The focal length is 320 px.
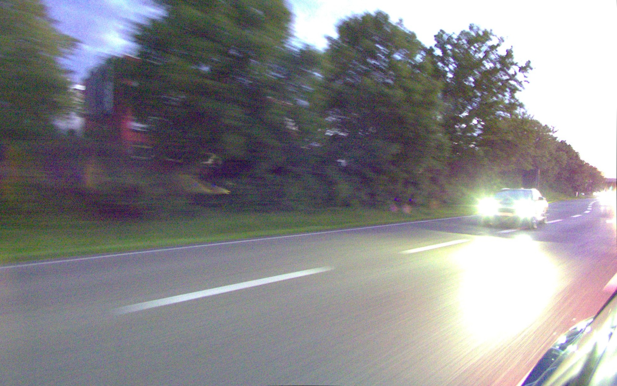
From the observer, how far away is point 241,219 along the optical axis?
12221 mm

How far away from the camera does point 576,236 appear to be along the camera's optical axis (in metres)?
10.3

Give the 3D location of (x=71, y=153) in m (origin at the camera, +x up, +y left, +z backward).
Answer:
(1.18, 7.97, -10.91)

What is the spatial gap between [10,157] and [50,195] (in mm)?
1455

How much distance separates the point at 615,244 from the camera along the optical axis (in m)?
8.82

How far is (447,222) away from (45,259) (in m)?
14.1

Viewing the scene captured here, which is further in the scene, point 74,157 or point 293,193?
point 293,193

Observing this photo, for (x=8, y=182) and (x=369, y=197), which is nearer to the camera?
(x=8, y=182)

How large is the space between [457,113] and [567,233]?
24.0 m

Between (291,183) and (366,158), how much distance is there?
5586mm

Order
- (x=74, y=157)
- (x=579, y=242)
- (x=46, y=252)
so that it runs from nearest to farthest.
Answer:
(x=46, y=252) → (x=579, y=242) → (x=74, y=157)

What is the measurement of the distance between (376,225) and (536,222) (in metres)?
6.24

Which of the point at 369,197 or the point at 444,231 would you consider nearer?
the point at 444,231

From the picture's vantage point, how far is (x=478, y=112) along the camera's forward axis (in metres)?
28.9

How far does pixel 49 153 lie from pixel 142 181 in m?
2.90

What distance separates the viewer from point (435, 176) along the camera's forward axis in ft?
92.8

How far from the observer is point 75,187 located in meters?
10.6

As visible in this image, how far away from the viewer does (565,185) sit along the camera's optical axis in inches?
2932

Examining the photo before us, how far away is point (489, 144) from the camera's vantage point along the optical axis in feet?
108

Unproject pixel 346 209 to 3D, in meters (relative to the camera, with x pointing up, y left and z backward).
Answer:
(-1.11, -2.34, -17.86)

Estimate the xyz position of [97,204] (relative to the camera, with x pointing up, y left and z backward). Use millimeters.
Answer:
(-516, 7189, -11082)

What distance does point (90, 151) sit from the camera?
11.5m

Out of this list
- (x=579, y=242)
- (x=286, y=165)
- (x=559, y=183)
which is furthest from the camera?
(x=559, y=183)
